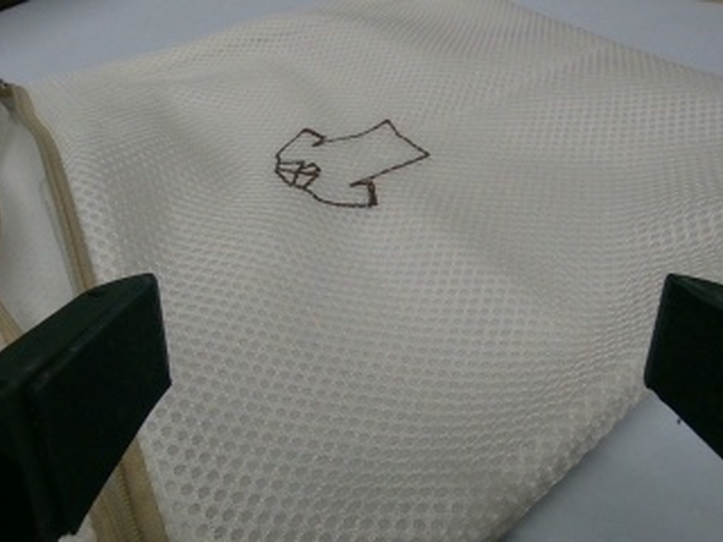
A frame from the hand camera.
From the camera's point of view, is the spot at (184, 276) or the spot at (532, 414) farther away?
Answer: The spot at (184, 276) is the farther one.
Depth to the spot at (405, 184), please.
Answer: The spot at (405, 184) sits about 0.206 meters away.
In terms of distance to the camera, which is greater: the spot at (373, 434) or the spot at (118, 235)?
Answer: Farther: the spot at (118, 235)
Compute the depth of the spot at (667, 145) in camera coordinates.
Answer: 0.211 meters or so.
Give me the range from the camera to the spot at (552, 217).
Answer: I'd estimate 0.191 meters.
What's the 3D distance the spot at (667, 145) to the spot at (118, 235)?
Answer: They're about 0.225 meters apart.
